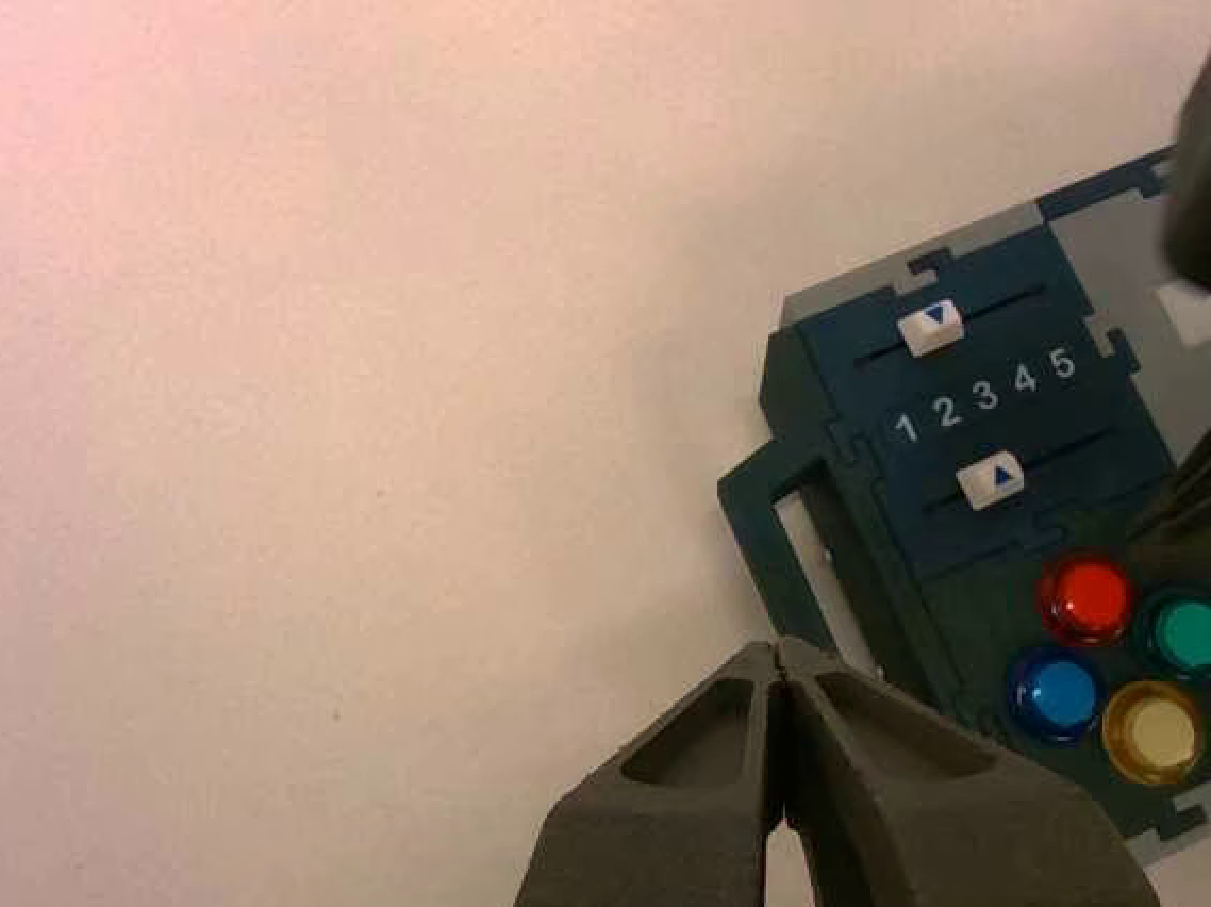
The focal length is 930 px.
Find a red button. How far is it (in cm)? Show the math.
Location: (1084, 586)
Endpoints: (1039, 599), (1131, 599)
Apparent size = 1131 − 1039 = 92 px
Real size ≈ 2.9 cm
Distance = focal length × real size / apparent size = 930 × 2.9 / 92 = 29.3 cm
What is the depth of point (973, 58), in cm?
43.6
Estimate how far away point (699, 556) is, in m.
0.393
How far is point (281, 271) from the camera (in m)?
0.415
